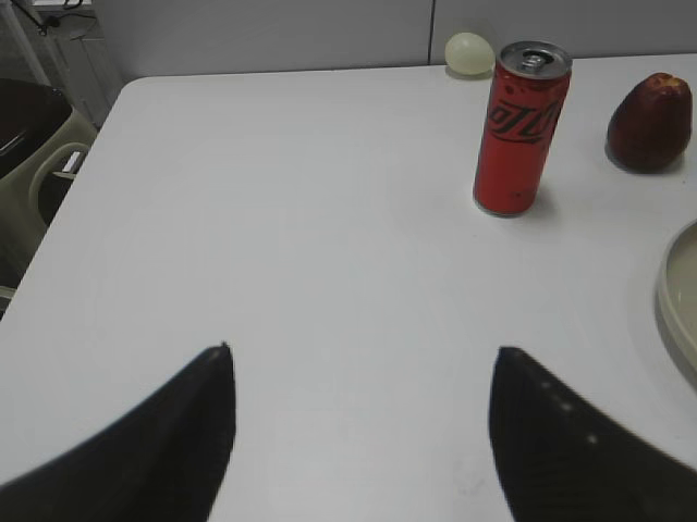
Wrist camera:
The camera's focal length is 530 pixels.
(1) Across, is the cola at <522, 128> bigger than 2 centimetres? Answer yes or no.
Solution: yes
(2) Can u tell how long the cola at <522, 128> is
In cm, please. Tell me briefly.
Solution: Taking its longest dimension, the cola at <522, 128> measures about 14.3 centimetres.
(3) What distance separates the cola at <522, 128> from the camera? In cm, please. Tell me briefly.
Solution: The range from the camera to the cola at <522, 128> is 39.4 centimetres.
